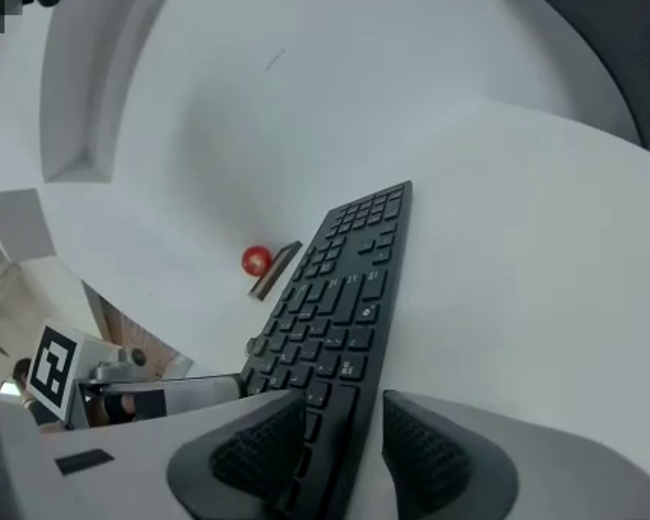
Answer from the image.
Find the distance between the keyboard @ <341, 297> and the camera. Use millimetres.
Approx. 161 mm
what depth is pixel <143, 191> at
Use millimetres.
Approx. 590 mm
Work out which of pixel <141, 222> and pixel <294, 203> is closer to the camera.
Pixel <294, 203>
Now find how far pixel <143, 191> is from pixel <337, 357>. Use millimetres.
Approx. 773 mm
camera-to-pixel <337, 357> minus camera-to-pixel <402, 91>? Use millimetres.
Approx. -202 mm
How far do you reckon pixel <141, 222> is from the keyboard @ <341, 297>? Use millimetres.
Approx. 782 mm
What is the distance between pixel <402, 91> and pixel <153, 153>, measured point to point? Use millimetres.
Approx. 605 mm
